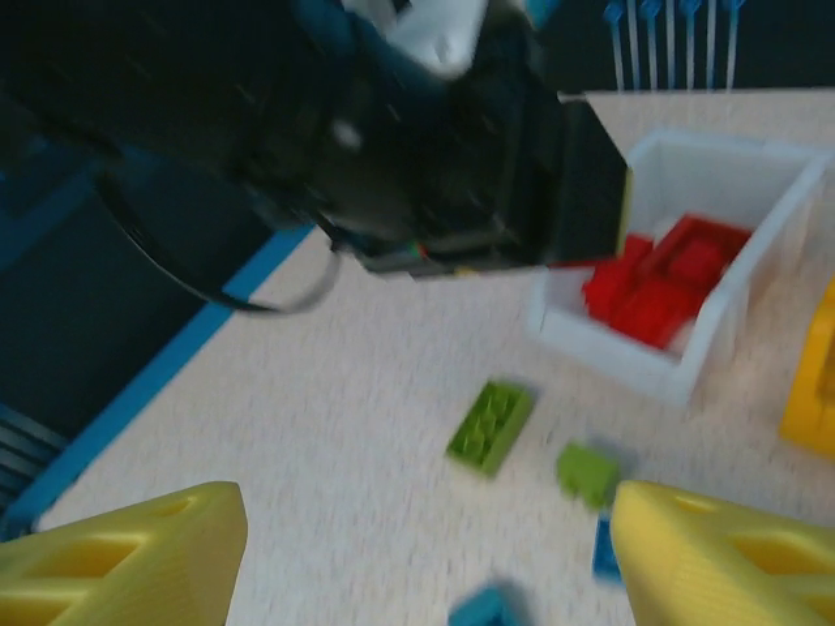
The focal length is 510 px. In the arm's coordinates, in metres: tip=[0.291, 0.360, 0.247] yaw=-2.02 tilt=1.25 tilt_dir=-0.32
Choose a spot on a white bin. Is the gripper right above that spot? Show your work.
White bin: pixel (763, 185)
Going straight down, the gripper lands: below the image
Gap right in the image ≈ 0.180 m
Gap up in the image ≈ 0.262 m
Image right, in the arm's axes = (cos(yaw), sin(yaw)) = (cos(-2.02), sin(-2.02)) = (-0.434, -0.901)
Image up, in the arm's axes = (-sin(yaw), cos(yaw)) = (0.901, -0.434)
Move = gap right × image right + gap up × image up = 0.180 × (-0.434, -0.901) + 0.262 × (0.901, -0.434) = (0.158, -0.276) m
New position = tip + move = (0.291, 0.360) + (0.158, -0.276) = (0.449, 0.084) m
Length of the move = √(0.158² + (-0.276)²) = 0.318 m
Lined up (within 0.02 m)? 0.318 ≥ 0.02, so no
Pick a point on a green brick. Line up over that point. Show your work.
Green brick: pixel (479, 446)
Going straight down, the gripper lands: below the image
Gap right in the image ≈ -0.045 m
Gap up in the image ≈ 0.136 m
Image right, in the arm's axes = (cos(yaw), sin(yaw)) = (cos(-2.02), sin(-2.02)) = (-0.434, -0.901)
Image up, in the arm's axes = (-sin(yaw), cos(yaw)) = (0.901, -0.434)
Move = gap right × image right + gap up × image up = -0.045 × (-0.434, -0.901) + 0.136 × (0.901, -0.434) = (0.142, -0.018) m
New position = tip + move = (0.291, 0.360) + (0.142, -0.018) = (0.433, 0.342) m
Length of the move = √(0.142² + (-0.018)²) = 0.143 m
Lined up before the move (within 0.02 m)? 0.143 ≥ 0.02, so no
